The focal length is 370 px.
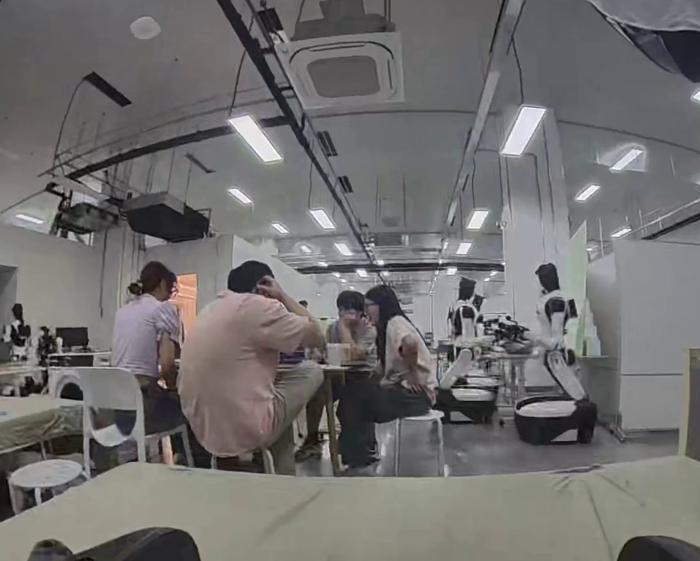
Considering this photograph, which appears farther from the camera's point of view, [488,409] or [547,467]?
[488,409]

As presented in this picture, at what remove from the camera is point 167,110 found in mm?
5816

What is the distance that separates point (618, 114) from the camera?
205.70 inches

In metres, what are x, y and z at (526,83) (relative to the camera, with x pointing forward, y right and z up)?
(5.099, 2.607, 3.296)

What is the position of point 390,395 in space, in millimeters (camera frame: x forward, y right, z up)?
(2018, 221, -642)

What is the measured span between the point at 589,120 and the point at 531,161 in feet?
5.20

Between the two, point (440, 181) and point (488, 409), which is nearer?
point (488, 409)

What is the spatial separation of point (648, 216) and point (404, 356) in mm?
8687

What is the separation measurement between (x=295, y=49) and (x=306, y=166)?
486.6cm

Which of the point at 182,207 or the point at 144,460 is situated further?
the point at 182,207

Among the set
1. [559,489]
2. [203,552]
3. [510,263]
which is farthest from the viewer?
[510,263]

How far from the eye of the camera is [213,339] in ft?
4.74

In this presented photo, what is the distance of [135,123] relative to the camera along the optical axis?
19.816ft

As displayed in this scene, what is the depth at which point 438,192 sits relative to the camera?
8.80 meters

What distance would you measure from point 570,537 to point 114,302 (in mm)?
7961

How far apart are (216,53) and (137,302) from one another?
4679mm

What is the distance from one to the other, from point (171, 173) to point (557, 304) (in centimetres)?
767.0

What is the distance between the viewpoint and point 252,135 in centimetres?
437.9

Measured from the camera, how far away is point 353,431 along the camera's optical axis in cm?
208.2

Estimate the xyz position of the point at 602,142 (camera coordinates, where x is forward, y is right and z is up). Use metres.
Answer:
(5.984, 4.719, 2.983)

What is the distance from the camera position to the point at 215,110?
5778 millimetres

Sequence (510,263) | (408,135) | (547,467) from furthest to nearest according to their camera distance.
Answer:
(408,135) > (510,263) > (547,467)

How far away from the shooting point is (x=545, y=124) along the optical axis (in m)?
5.75
